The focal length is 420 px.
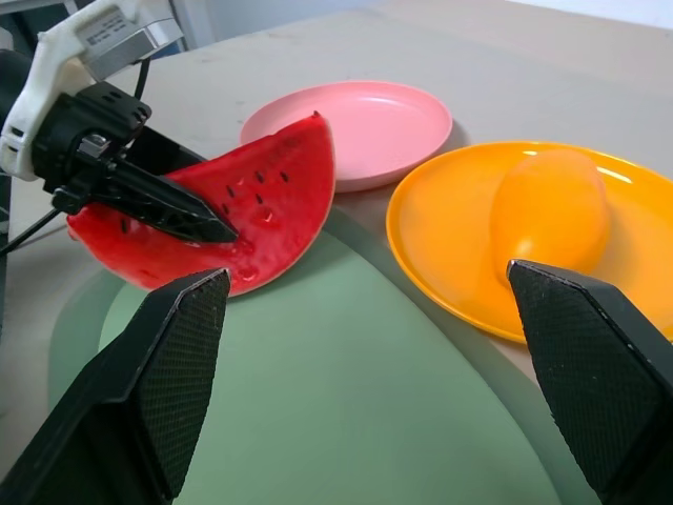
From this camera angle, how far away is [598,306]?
2.78 inches

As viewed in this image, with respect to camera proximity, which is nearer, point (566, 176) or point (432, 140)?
point (566, 176)

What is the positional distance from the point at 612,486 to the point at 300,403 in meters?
0.150

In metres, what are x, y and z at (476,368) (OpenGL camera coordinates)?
(0.072, -0.058, -0.204)

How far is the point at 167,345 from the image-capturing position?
67 millimetres

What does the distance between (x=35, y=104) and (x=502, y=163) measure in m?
0.299

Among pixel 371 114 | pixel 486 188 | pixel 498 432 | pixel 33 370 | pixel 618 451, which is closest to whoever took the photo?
pixel 618 451

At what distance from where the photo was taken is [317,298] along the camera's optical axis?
0.246 meters

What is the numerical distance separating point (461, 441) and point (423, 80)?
1.386ft

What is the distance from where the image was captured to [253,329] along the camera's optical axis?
23.4 centimetres

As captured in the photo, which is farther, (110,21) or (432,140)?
(432,140)

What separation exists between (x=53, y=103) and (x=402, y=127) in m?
0.284

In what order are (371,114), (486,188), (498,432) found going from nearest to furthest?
(498,432)
(486,188)
(371,114)

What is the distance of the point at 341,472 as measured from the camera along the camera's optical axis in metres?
0.174

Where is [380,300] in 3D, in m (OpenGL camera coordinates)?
(0.028, -0.028, -0.239)

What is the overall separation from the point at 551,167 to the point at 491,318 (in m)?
0.097

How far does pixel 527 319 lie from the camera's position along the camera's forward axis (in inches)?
3.73

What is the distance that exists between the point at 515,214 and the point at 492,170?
0.096 metres

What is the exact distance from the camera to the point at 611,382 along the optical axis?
66 millimetres

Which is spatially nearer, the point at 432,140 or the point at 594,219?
the point at 594,219

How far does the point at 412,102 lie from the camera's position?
16.32 inches

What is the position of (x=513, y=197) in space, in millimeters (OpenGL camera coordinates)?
(107, 32, -241)

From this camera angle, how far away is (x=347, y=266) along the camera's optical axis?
26.3 cm
